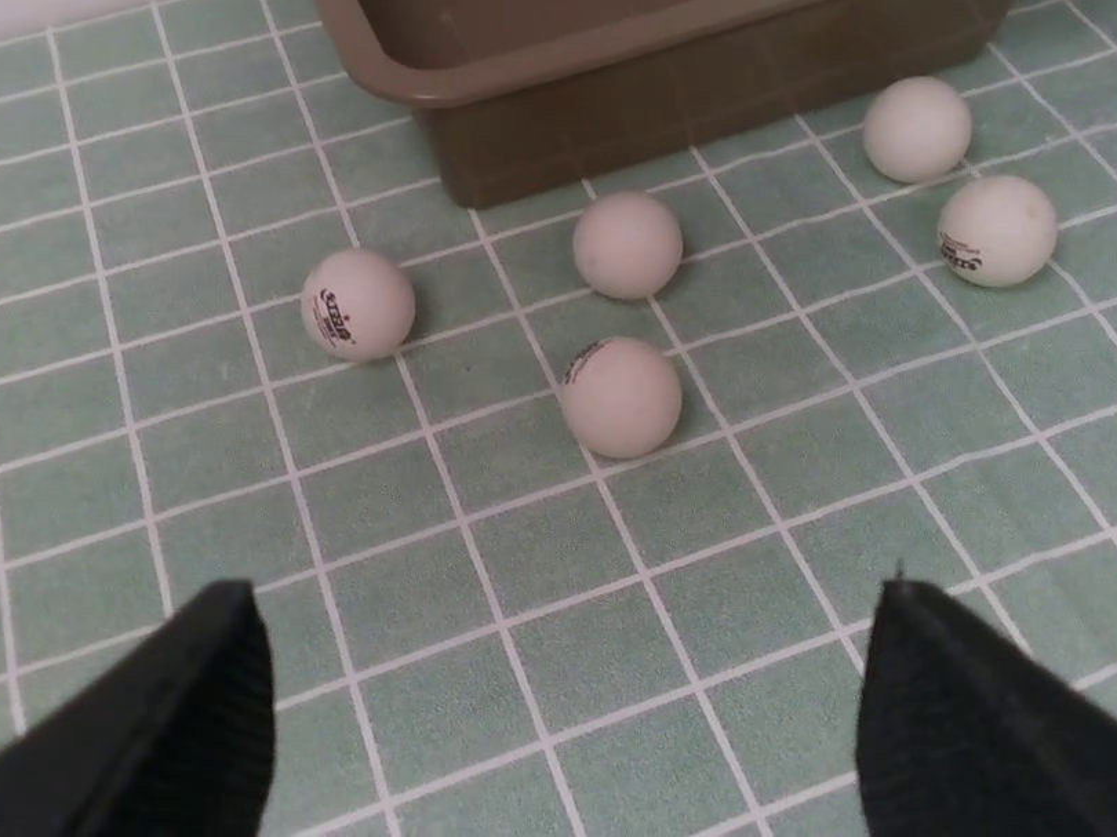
How wide is the table tennis ball at (622,384), so I know how far to open the claw in cm? Number only.
3.9
